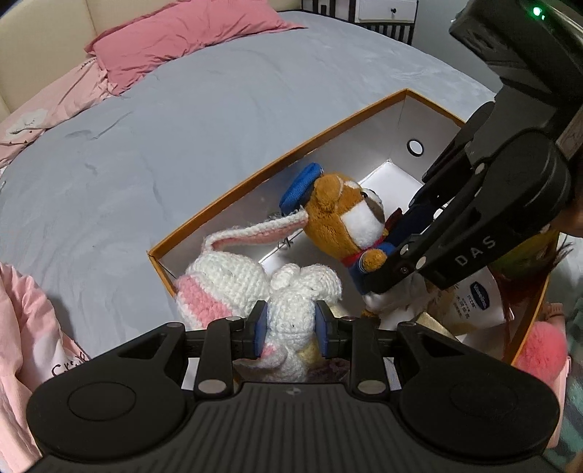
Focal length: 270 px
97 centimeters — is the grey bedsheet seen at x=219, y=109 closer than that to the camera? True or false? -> True.
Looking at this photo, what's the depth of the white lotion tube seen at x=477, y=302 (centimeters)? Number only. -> 15.6
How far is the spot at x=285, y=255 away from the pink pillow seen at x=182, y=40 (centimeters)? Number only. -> 83.5
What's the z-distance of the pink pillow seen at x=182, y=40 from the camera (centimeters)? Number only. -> 64.0
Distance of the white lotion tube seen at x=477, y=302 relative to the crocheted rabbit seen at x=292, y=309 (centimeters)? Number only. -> 13.0
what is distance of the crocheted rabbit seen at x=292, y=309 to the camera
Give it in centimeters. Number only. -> 14.5
